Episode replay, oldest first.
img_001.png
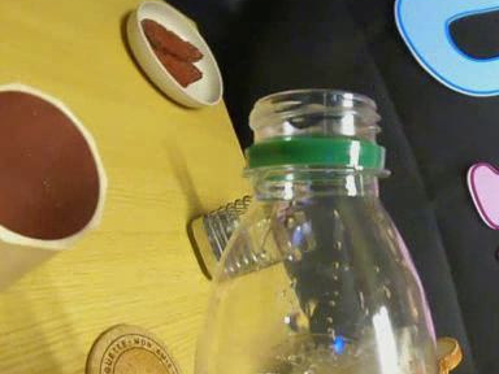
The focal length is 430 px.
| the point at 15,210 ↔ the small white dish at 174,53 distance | 433 mm |
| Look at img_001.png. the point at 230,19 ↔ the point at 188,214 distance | 528 mm |
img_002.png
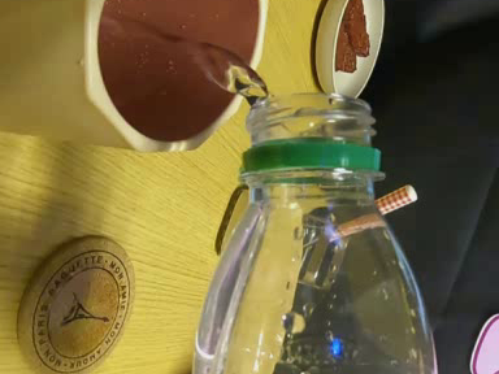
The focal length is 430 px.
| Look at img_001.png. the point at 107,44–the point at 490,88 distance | 542 mm |
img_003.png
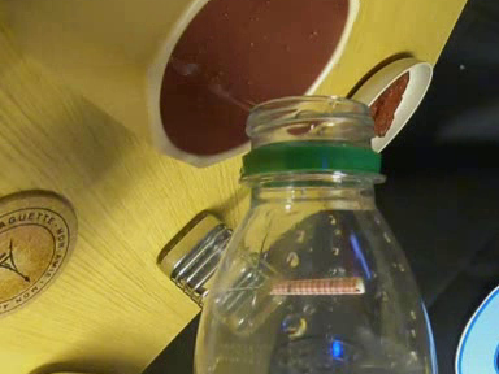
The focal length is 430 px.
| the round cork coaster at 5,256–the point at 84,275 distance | 85 mm |
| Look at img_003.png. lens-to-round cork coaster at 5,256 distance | 213 mm |
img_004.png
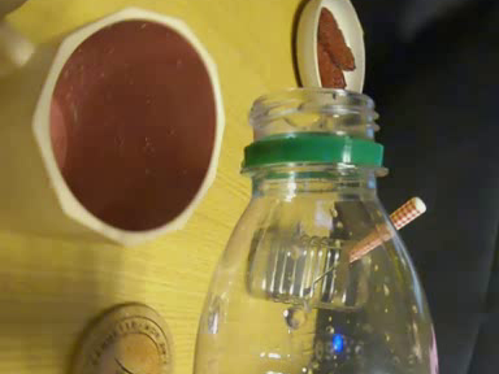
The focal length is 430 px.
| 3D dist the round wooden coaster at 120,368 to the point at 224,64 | 278 mm |
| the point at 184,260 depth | 301 mm |
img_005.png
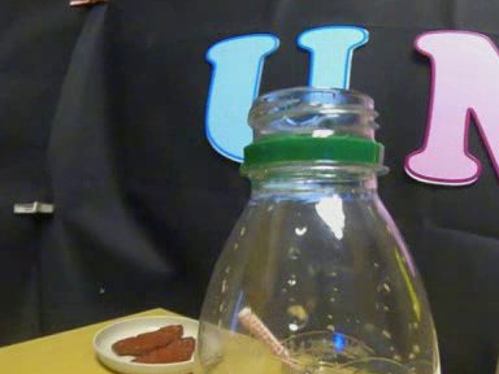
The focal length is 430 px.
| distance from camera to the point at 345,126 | 98 mm |
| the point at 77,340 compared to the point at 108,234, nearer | The point at 77,340 |
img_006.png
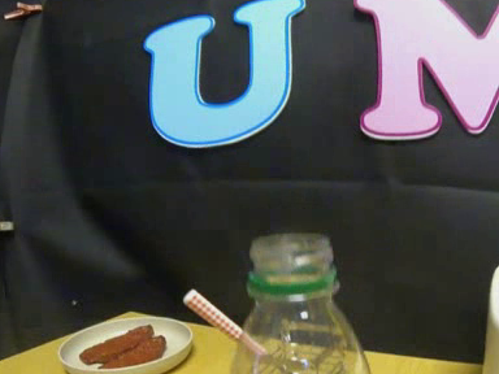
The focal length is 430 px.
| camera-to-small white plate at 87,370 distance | 455 mm |
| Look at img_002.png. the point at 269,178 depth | 98 mm |
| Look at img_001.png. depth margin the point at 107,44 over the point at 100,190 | 290 mm |
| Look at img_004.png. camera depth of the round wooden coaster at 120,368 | 228 mm |
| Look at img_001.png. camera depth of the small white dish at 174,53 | 559 mm |
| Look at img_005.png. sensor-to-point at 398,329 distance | 83 mm |
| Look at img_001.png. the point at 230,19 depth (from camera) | 769 mm |
